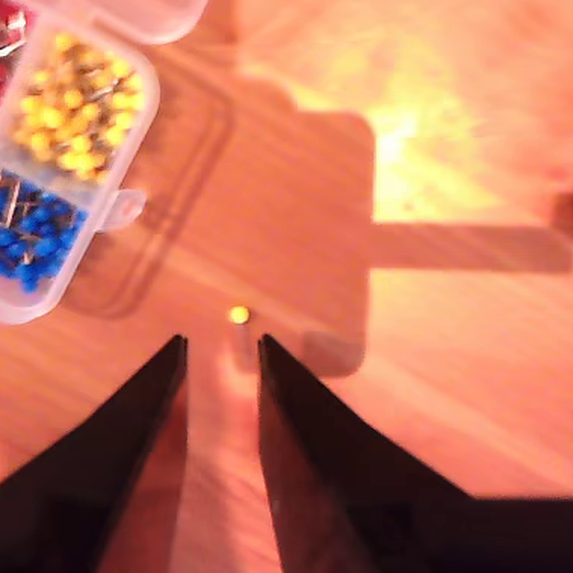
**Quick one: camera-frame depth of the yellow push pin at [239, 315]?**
16.4 centimeters

